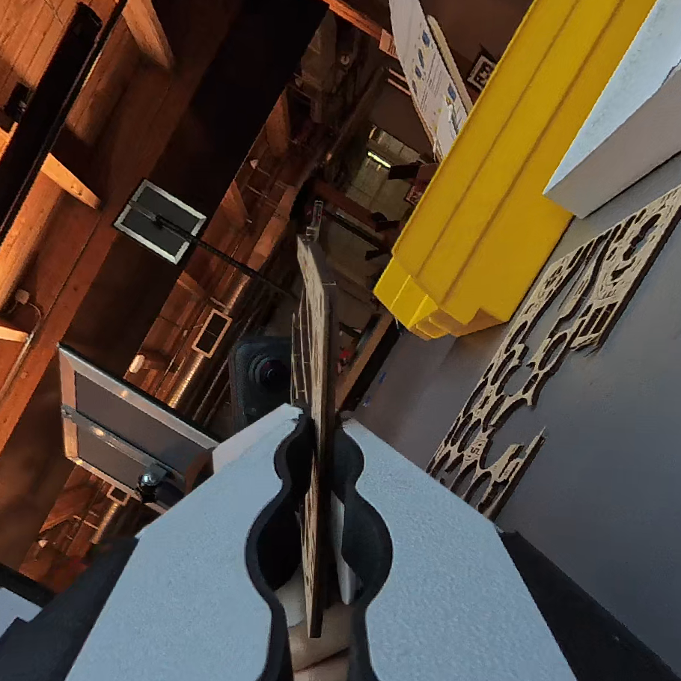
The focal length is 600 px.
Input: Calculate the distance from the spot at (328, 357) to the spot at (143, 608).
A: 0.10m
B: 0.07m
Output: B
Input: Would you say the spot at (634, 529) or the spot at (328, 357) is farther from the camera?
A: the spot at (328, 357)
B: the spot at (634, 529)
Output: B
Input: Tell me the distance between the spot at (533, 17) and the spot at (128, 590).
A: 1.70m
B: 0.49m
C: 0.91m
D: 0.26m
Output: B
